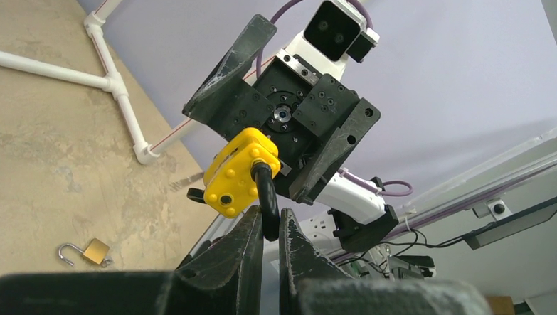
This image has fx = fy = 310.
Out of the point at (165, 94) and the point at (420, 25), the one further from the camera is the point at (165, 94).
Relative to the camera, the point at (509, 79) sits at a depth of 71.9cm.
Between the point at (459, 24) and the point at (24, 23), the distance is 94.1cm.
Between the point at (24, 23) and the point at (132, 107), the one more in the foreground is the point at (24, 23).
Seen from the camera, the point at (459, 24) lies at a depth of 69.2cm.
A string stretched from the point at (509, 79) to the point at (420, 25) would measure 26.0cm.
